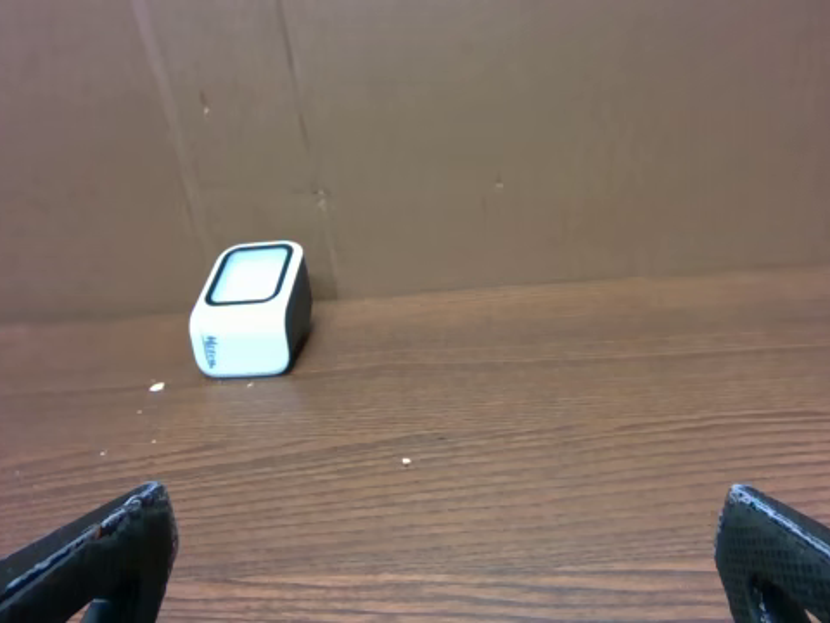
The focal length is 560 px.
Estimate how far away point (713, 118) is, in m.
0.550
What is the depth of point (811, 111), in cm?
54.1
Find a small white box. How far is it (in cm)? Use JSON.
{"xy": [249, 317], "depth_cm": 49.2}
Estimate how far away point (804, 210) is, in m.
0.582
